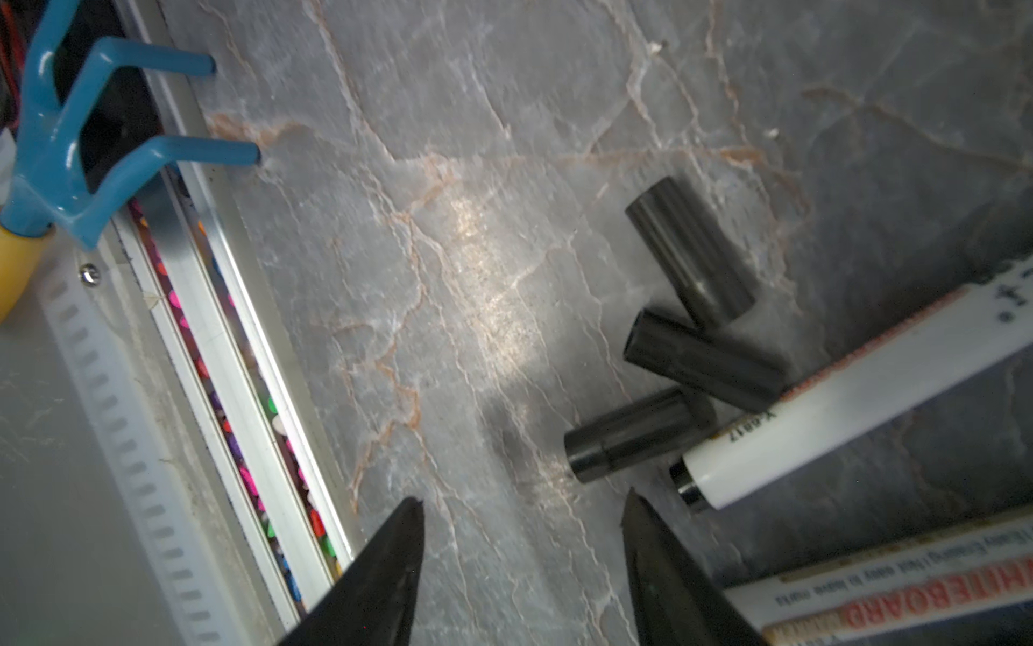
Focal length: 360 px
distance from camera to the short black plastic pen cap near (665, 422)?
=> 9.1 cm
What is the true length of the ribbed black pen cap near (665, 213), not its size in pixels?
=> 3.4 cm
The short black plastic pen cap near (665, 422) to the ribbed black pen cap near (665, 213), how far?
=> 4.8 cm
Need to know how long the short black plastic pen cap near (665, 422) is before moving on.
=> 4.1 cm
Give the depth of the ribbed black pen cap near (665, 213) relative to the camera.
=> 8.2 cm
